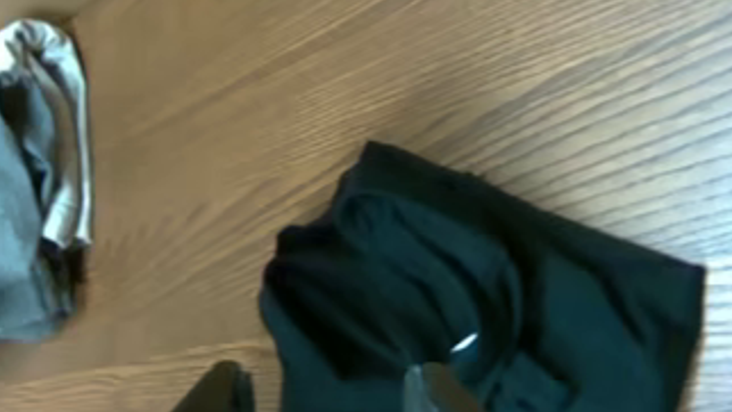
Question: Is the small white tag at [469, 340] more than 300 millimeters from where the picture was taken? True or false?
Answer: True

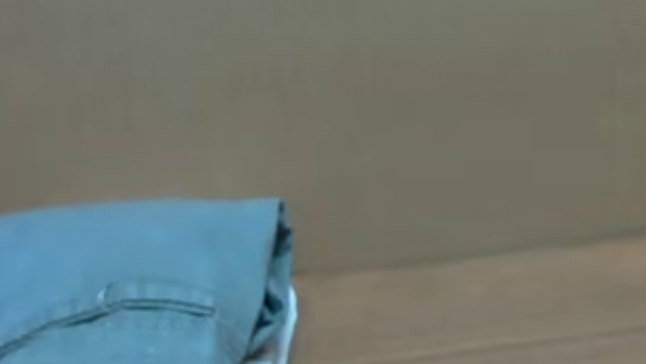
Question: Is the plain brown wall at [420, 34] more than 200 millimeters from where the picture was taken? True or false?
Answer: True

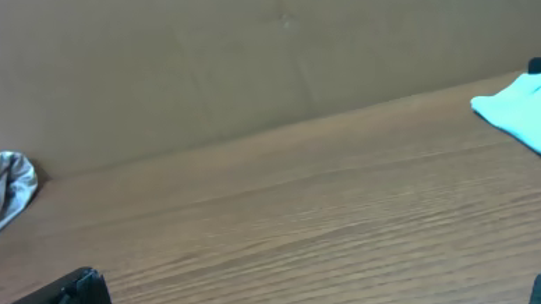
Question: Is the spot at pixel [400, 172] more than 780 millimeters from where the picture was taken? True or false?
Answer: False

